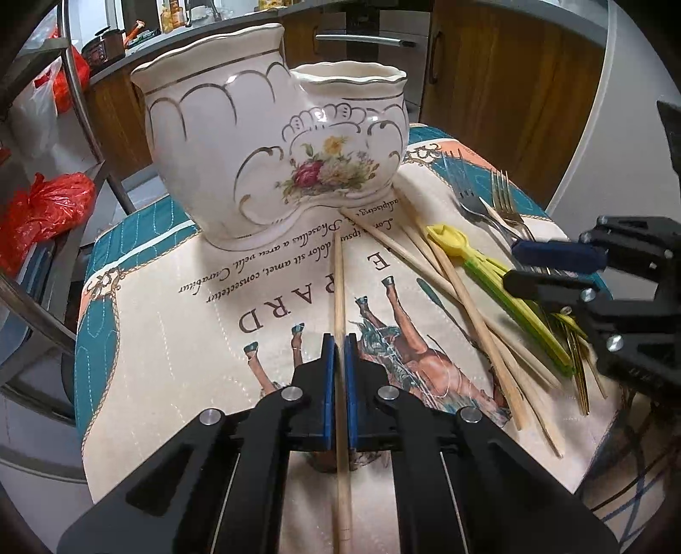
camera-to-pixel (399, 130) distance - 14.2 cm
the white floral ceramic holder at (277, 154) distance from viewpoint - 11.8 cm
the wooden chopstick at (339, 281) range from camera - 15.2 cm
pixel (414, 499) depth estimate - 3.8 cm
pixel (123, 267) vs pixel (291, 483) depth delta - 6.9 cm
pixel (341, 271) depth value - 15.6 cm
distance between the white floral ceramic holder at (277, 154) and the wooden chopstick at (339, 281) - 7.9 cm
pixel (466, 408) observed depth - 6.5 cm
